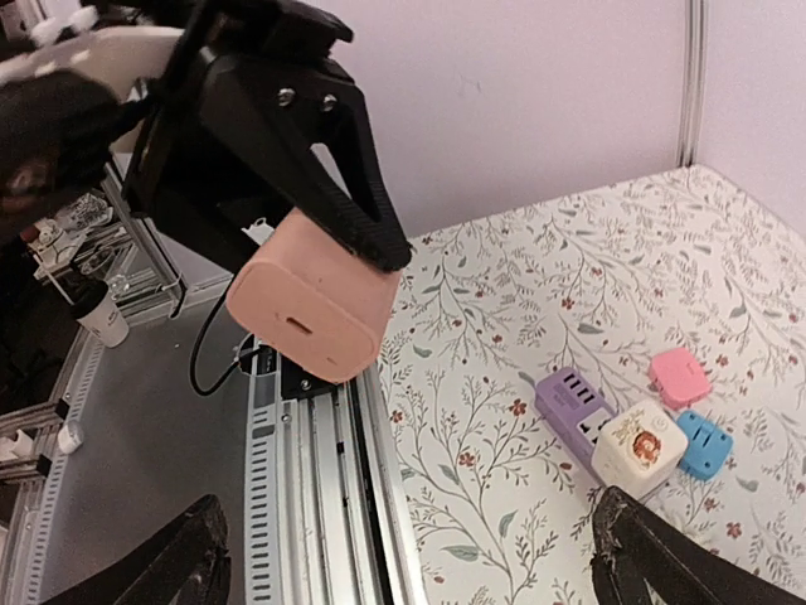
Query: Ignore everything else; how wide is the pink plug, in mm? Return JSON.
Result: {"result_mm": 39}
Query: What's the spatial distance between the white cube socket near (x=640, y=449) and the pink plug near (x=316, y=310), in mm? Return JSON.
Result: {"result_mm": 279}
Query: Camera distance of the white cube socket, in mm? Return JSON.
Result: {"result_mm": 273}
